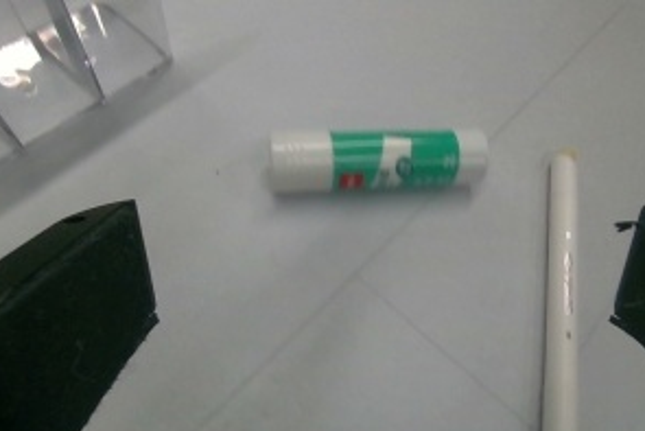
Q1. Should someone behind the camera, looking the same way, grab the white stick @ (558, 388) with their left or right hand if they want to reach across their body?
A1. left

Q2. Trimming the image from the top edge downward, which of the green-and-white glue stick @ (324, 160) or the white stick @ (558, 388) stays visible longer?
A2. the white stick

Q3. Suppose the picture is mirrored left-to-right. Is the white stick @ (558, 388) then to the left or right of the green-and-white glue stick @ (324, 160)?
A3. left

